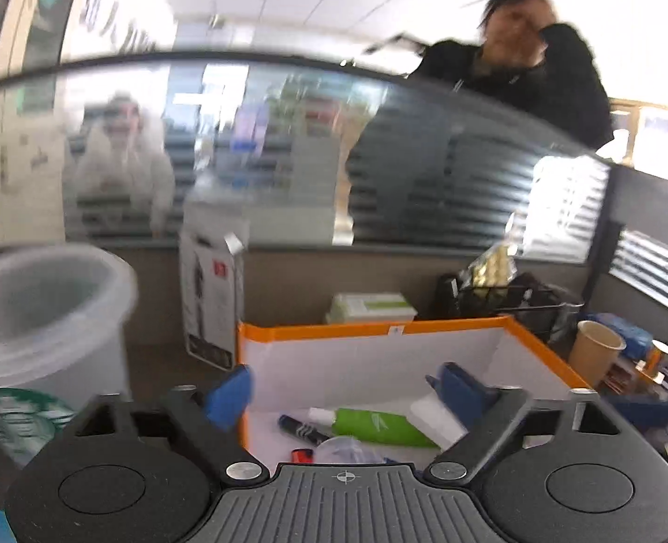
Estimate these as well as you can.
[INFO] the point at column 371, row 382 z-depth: 34 cm.
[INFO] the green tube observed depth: 30 cm.
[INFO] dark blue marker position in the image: column 302, row 430
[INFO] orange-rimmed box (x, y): column 375, row 329
